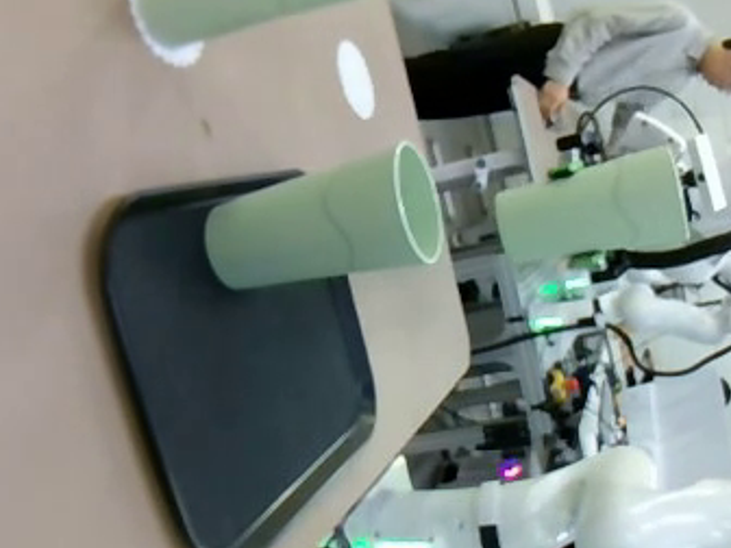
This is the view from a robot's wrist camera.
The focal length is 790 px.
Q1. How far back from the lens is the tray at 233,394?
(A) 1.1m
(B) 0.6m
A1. B

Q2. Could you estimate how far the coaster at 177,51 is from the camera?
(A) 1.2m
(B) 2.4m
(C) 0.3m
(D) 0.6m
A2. D

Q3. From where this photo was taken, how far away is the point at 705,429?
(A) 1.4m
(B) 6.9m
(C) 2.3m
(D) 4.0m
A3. C

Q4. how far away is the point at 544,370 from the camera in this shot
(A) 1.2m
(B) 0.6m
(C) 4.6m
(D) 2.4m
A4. D

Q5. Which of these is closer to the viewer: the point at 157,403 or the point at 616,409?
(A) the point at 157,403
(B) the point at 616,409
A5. A

